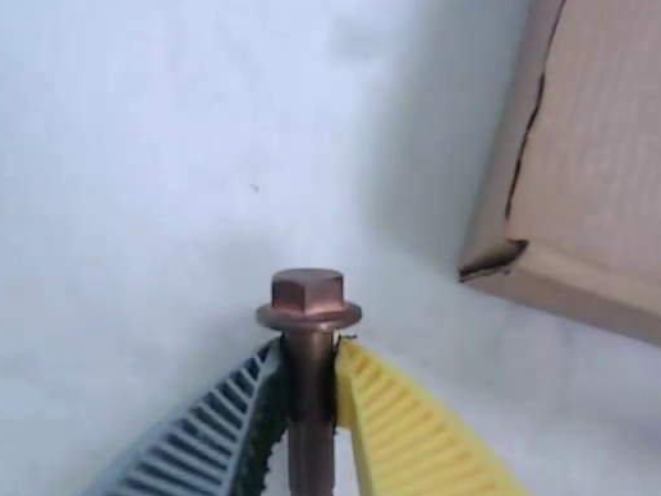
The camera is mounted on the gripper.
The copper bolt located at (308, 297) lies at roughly 4.7 inches from the camera.
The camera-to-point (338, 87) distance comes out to 7.0 inches.
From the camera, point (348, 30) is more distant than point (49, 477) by 1.5 inches.
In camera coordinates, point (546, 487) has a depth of 5.9 inches.
